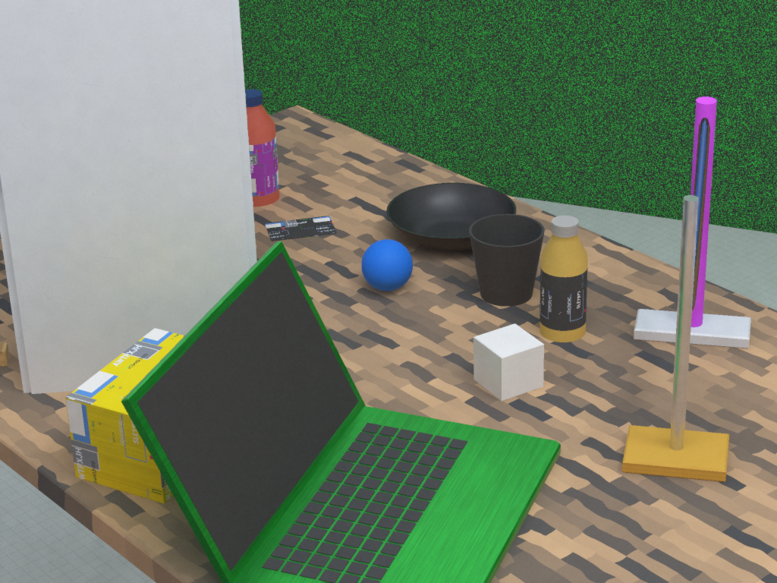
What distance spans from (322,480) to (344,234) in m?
0.577

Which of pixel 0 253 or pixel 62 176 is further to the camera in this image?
pixel 0 253

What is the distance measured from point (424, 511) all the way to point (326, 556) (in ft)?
0.380

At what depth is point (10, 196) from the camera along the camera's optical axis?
183.2cm

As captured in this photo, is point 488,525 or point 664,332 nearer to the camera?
point 488,525

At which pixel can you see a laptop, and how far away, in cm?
(322, 455), 178.8 cm

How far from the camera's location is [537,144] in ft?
14.461

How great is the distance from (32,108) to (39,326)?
0.253 metres

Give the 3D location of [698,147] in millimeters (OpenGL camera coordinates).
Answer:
(332, 154, -1892)

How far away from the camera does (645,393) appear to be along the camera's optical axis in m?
1.909

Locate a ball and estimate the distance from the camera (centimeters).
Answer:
(387, 265), 209.4 centimeters

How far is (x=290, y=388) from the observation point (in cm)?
177.1

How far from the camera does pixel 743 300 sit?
2087 millimetres

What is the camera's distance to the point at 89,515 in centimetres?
175.0

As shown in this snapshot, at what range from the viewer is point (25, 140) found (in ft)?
5.921

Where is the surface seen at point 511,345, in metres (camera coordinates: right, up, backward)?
(0.132, -0.058, -1.898)

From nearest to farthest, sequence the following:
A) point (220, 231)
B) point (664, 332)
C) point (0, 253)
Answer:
1. point (220, 231)
2. point (664, 332)
3. point (0, 253)

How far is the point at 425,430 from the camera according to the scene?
6.013 ft

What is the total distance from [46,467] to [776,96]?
8.854ft
